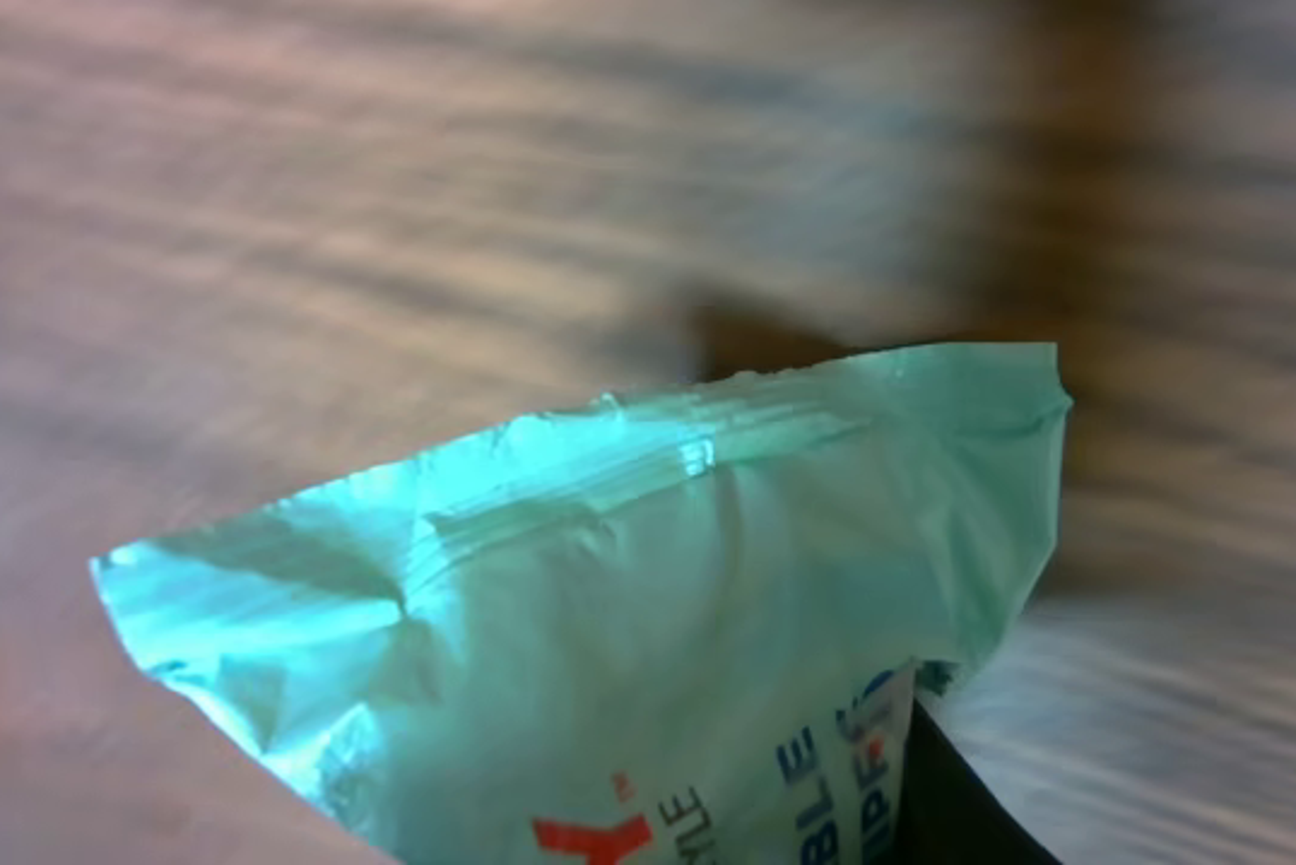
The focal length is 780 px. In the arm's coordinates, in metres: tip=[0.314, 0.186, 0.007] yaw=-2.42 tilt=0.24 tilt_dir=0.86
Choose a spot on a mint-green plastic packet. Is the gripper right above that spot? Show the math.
Mint-green plastic packet: pixel (557, 644)
Going straight down, the gripper lands at: (773, 630)
Gap right in the image ~ -0.006 m
Gap up in the image ~ 0.035 m
Image right, in the arm's axes = (cos(yaw), sin(yaw)) = (cos(-2.42), sin(-2.42)) = (-0.751, -0.661)
Image up, in the arm's axes = (-sin(yaw), cos(yaw)) = (0.661, -0.751)
Move = gap right * image right + gap up * image up = -0.006 * (-0.751, -0.661) + 0.035 * (0.661, -0.751) = (0.028, -0.022) m
Target = tip + move = (0.314, 0.186) + (0.028, -0.022) = (0.342, 0.164) m
Length of the move = sqrt(0.028**2 + (-0.022)**2) = 0.036 m
Lined up (within 0.02 m)? 0.036 >= 0.02, so no
